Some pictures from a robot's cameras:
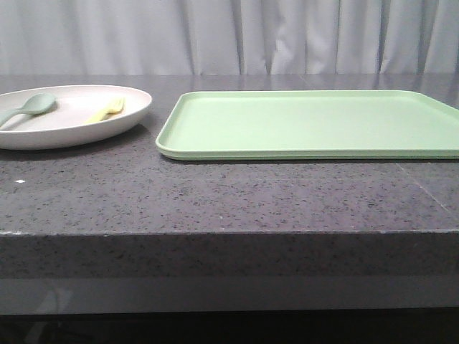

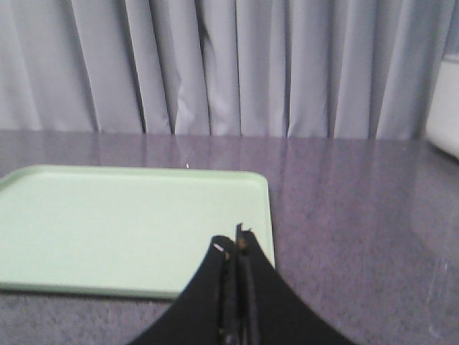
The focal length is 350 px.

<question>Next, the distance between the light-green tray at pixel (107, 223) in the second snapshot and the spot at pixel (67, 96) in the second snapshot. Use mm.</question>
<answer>474 mm.</answer>
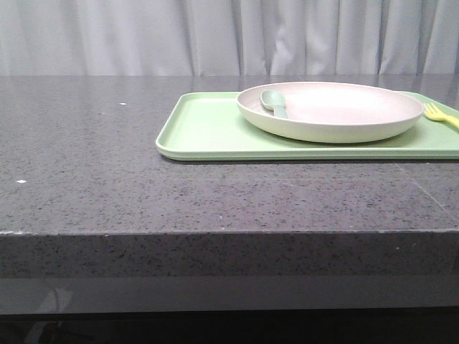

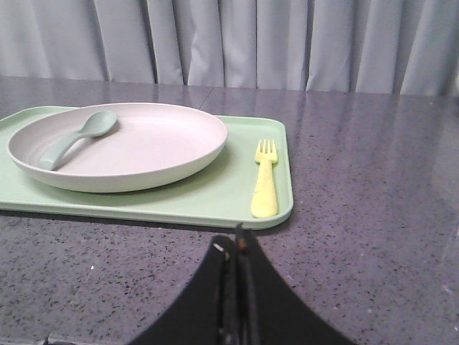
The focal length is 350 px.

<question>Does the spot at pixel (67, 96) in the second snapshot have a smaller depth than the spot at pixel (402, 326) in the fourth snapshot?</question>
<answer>No.</answer>
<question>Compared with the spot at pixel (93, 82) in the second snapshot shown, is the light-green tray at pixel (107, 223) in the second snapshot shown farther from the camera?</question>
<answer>No.</answer>
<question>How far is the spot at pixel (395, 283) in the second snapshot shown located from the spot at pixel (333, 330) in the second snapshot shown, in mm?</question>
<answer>297 mm.</answer>
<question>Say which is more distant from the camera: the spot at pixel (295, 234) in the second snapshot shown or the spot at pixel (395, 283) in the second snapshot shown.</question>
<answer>The spot at pixel (295, 234) in the second snapshot shown.</answer>
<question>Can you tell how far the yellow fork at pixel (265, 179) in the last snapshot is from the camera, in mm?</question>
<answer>344 mm.</answer>
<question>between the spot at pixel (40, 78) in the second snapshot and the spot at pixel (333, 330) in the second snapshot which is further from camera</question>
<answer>The spot at pixel (40, 78) in the second snapshot.</answer>
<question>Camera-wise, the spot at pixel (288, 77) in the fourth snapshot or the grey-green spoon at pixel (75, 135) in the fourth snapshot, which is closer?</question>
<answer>The grey-green spoon at pixel (75, 135) in the fourth snapshot.</answer>
